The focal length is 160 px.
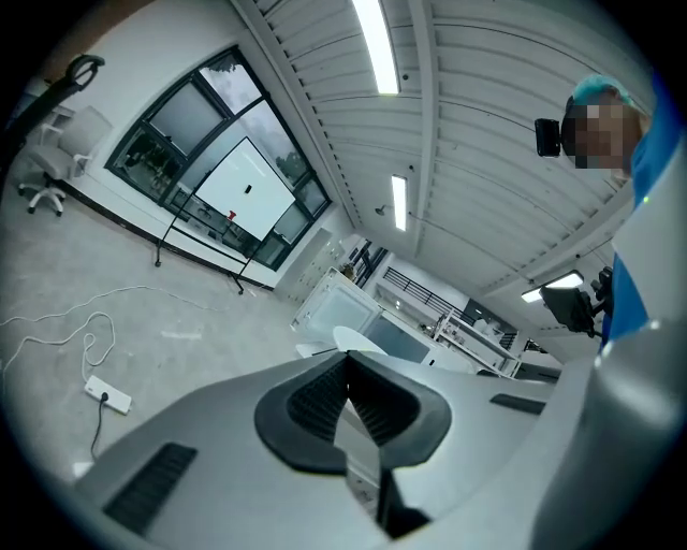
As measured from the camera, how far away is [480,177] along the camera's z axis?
1369 mm

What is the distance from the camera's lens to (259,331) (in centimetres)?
173.8

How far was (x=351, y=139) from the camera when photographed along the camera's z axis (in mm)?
2073

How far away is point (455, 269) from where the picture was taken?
3.324m

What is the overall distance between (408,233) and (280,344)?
3261 millimetres

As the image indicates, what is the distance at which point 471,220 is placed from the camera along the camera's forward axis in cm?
198.2

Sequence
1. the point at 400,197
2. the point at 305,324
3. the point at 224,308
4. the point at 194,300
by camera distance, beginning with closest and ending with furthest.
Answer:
the point at 305,324, the point at 194,300, the point at 224,308, the point at 400,197

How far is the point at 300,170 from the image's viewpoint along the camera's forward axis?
2740 mm

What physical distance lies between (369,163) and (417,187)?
0.861m

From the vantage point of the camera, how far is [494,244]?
197.6 cm

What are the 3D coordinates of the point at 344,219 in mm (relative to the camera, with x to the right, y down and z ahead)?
(-22, -1372, 4075)

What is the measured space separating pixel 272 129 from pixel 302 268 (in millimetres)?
2584

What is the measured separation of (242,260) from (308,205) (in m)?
1.809

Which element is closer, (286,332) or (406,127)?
(406,127)

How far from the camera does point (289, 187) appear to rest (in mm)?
2789

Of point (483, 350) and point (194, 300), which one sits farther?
point (483, 350)

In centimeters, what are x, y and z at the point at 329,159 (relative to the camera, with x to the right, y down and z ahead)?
(-29.3, -209.6, 264.7)
